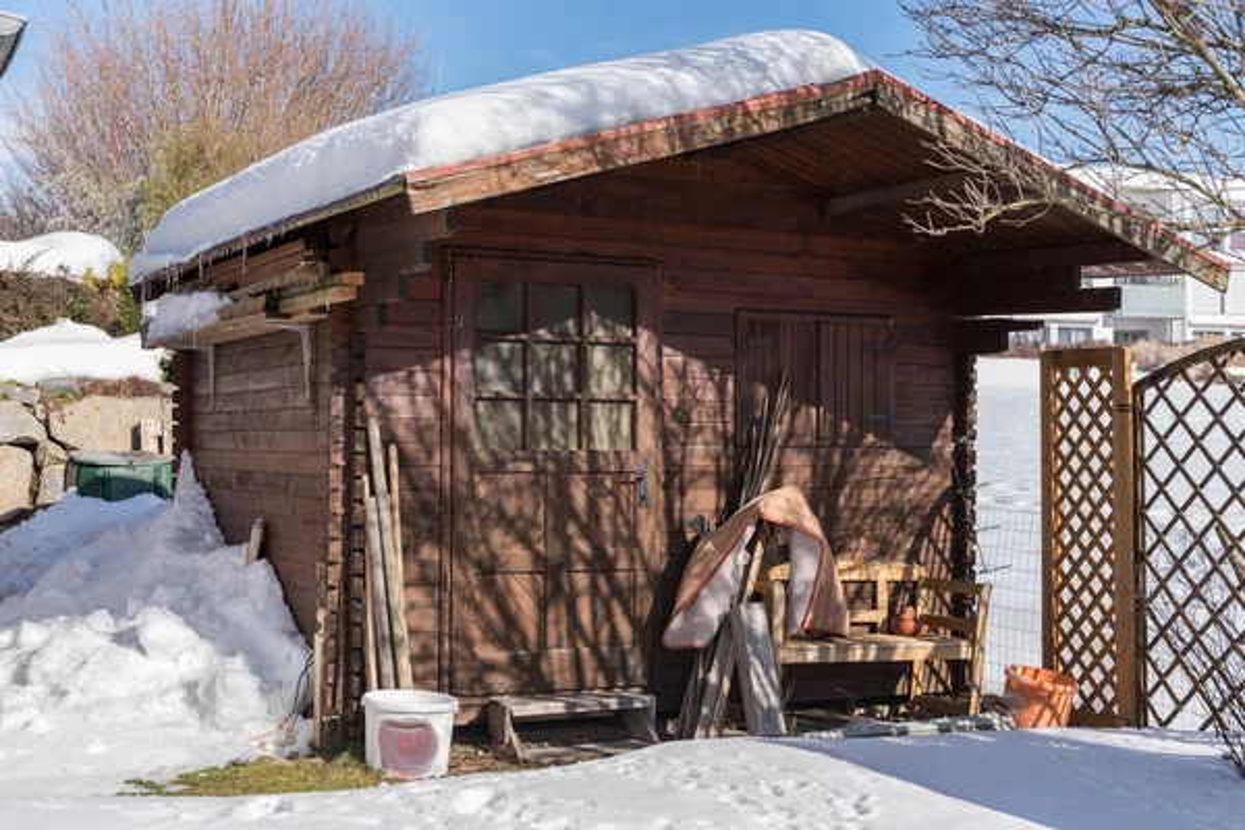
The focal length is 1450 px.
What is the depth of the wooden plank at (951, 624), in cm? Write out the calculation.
Edge pixels: (919, 620), (976, 627)
Real size ≈ 33.1 cm
Size in pixels = √((976 - 919)² + (627 - 620)²) = 57 px
Distance = focal length × real size / size in pixels = 1450 × 33.1 / 57 = 842.0 cm
